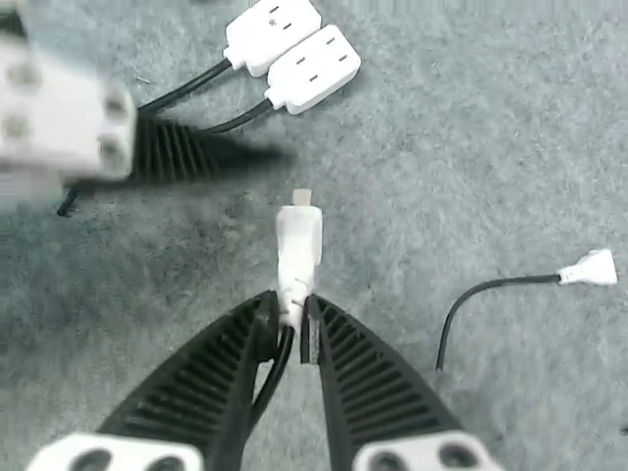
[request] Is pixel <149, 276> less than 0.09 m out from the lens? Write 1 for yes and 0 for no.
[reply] 0
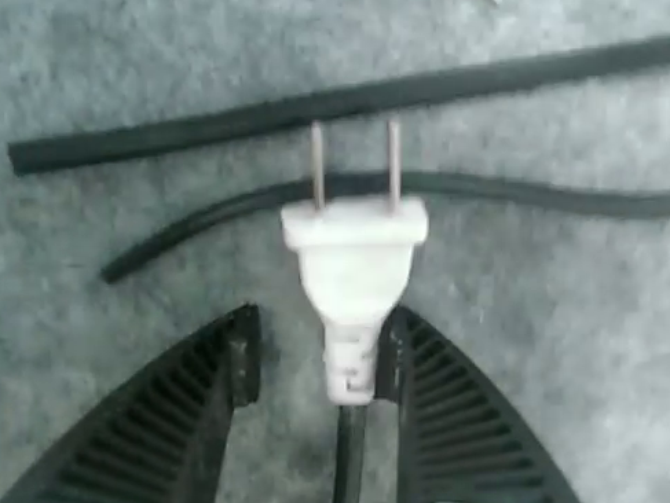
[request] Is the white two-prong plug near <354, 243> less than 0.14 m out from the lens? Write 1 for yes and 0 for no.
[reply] 1
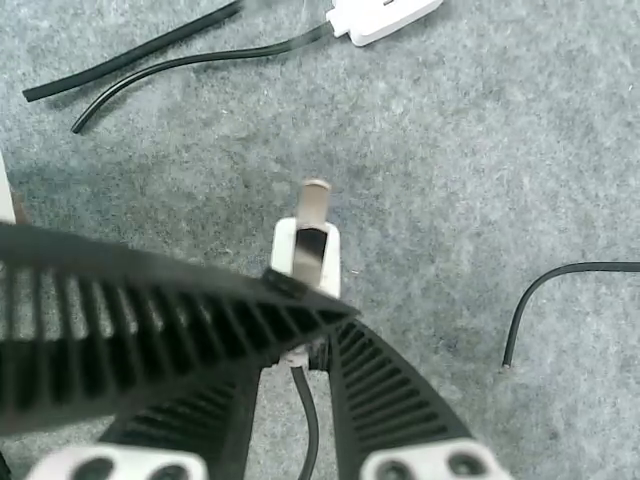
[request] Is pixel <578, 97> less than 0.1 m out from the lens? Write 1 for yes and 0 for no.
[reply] 0
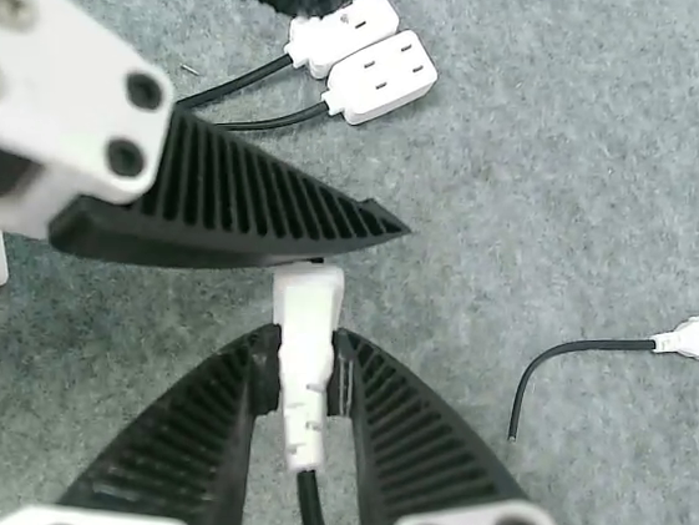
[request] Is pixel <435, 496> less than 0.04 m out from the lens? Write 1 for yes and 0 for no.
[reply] 0
